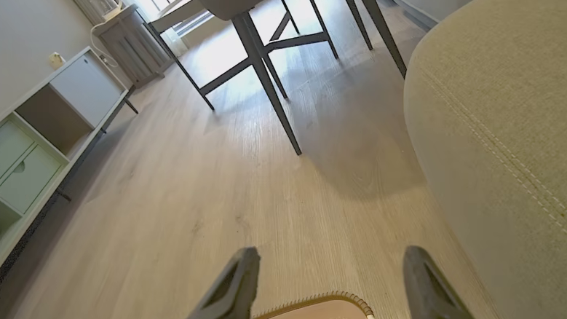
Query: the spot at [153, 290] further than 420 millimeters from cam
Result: Yes.
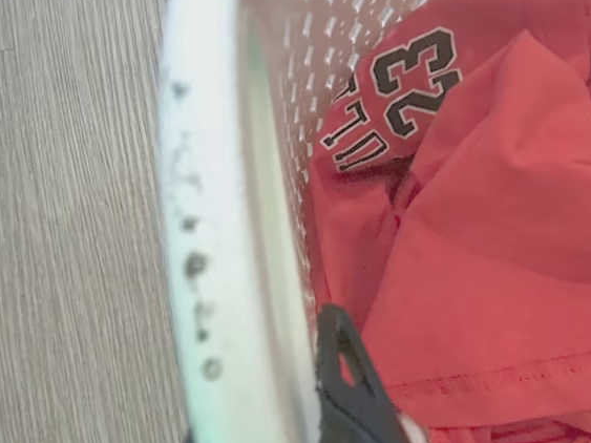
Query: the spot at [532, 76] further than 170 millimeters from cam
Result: No.
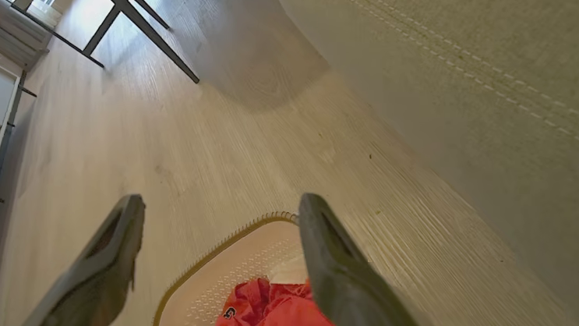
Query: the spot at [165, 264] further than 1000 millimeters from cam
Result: No.
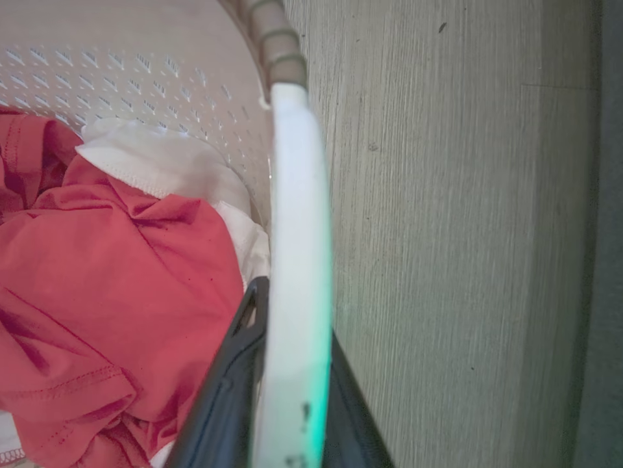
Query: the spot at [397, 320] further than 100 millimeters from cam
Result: Yes.
